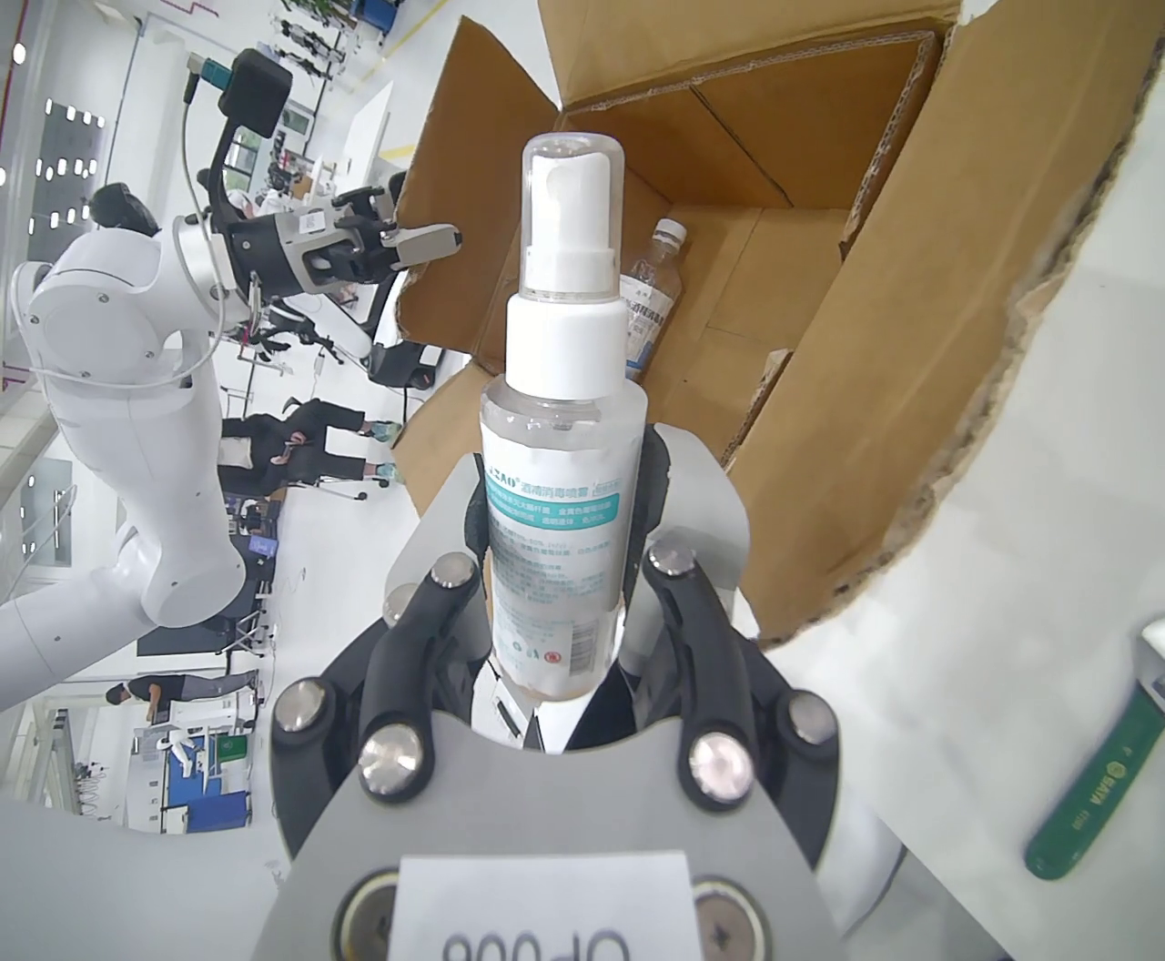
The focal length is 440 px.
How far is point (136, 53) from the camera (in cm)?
407.4
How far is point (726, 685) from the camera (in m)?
0.067
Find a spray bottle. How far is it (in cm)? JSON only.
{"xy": [555, 438], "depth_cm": 9.3}
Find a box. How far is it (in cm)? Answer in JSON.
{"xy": [728, 136], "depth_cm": 29.1}
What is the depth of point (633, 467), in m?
0.104
